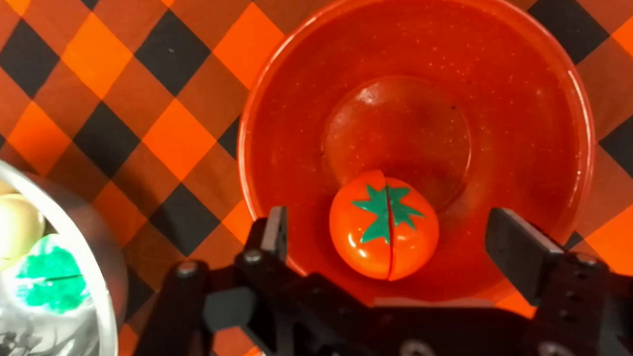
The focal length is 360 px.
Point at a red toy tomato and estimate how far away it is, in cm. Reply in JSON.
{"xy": [366, 247], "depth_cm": 18.7}
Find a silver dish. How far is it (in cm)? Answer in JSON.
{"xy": [101, 297], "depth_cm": 19.2}
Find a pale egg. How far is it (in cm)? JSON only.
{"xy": [18, 225], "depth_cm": 24.9}
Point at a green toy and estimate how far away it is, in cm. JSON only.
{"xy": [52, 291], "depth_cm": 23.7}
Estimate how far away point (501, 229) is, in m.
0.150
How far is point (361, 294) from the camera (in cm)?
19.4
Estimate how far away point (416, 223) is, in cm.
18.8
